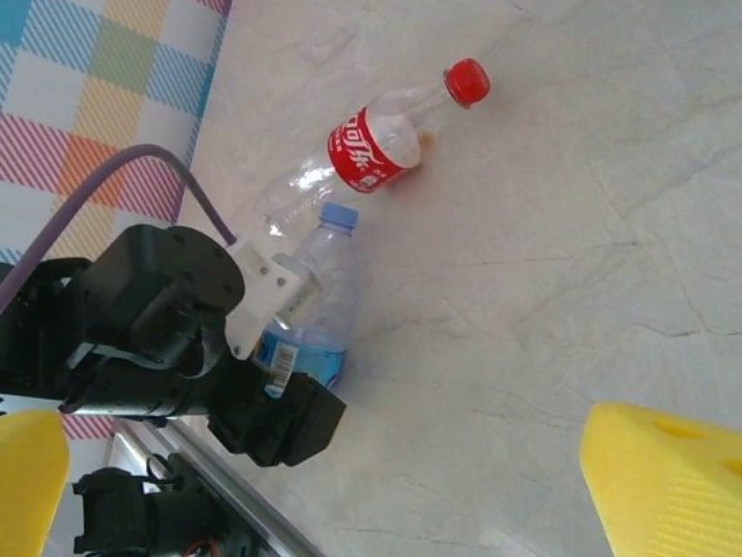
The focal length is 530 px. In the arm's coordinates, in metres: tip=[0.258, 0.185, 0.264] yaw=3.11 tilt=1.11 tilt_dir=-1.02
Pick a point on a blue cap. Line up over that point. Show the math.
Blue cap: pixel (336, 214)
Spot straight below the gripper: (725, 441)
Error right in the picture ≈ -0.225 m
Error up in the picture ≈ 0.185 m
Picture right, in the arm's axes = (cos(yaw), sin(yaw)) = (cos(3.11), sin(3.11)) = (-1.000, 0.032)
Picture up, in the arm's axes = (-sin(yaw), cos(yaw)) = (-0.032, -1.000)
Move = error right × picture right + error up × picture up = -0.225 × (-1.000, 0.032) + 0.185 × (-0.032, -1.000) = (0.219, -0.192) m
New position = tip + move = (0.258, 0.185) + (0.219, -0.192) = (0.477, -0.007) m
Distance to move = √(0.219² + (-0.192)²) = 0.291 m
Lined up to begin with (within 0.02 m)? 0.291 ≥ 0.02, so no
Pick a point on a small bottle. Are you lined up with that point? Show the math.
Small bottle: pixel (383, 140)
Spot straight below the gripper: (725, 441)
Error right in the picture ≈ -0.146 m
Error up in the picture ≈ 0.210 m
Picture right, in the arm's axes = (cos(yaw), sin(yaw)) = (cos(3.11), sin(3.11)) = (-1.000, 0.032)
Picture up, in the arm's axes = (-sin(yaw), cos(yaw)) = (-0.032, -1.000)
Move = error right × picture right + error up × picture up = -0.146 × (-1.000, 0.032) + 0.210 × (-0.032, -1.000) = (0.139, -0.215) m
New position = tip + move = (0.258, 0.185) + (0.139, -0.215) = (0.397, -0.030) m
Distance to move = √(0.139² + (-0.215)²) = 0.256 m
Lined up (within 0.02 m)? 0.256 ≥ 0.02, so no
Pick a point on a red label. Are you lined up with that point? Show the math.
Red label: pixel (360, 163)
Spot straight below the gripper: (725, 441)
Error right in the picture ≈ -0.167 m
Error up in the picture ≈ 0.199 m
Picture right, in the arm's axes = (cos(yaw), sin(yaw)) = (cos(3.11), sin(3.11)) = (-1.000, 0.032)
Picture up, in the arm's axes = (-sin(yaw), cos(yaw)) = (-0.032, -1.000)
Move = error right × picture right + error up × picture up = -0.167 × (-1.000, 0.032) + 0.199 × (-0.032, -1.000) = (0.161, -0.204) m
New position = tip + move = (0.258, 0.185) + (0.161, -0.204) = (0.419, -0.019) m
Distance to move = √(0.161² + (-0.204)²) = 0.260 m
Lined up (within 0.02 m)? 0.260 ≥ 0.02, so no
